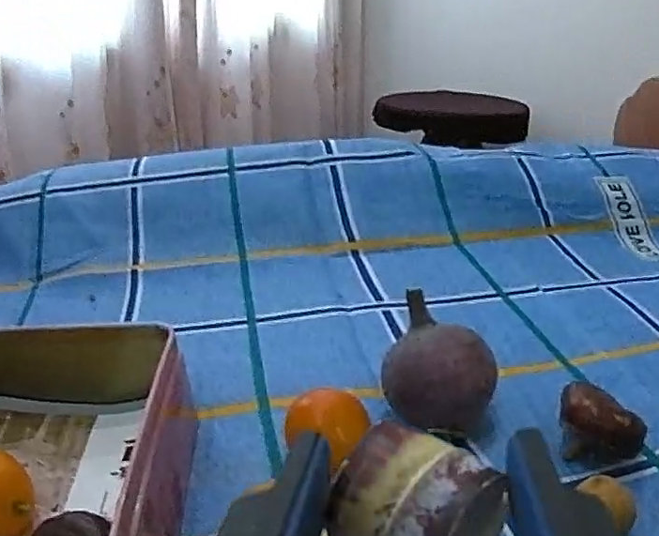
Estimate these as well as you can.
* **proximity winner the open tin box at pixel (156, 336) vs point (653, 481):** point (653, 481)
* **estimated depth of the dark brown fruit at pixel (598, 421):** 20.4 centimetres
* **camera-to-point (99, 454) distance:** 22.9 centimetres
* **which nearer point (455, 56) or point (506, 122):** point (506, 122)
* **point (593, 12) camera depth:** 213.1 centimetres
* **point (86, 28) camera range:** 117.4 centimetres
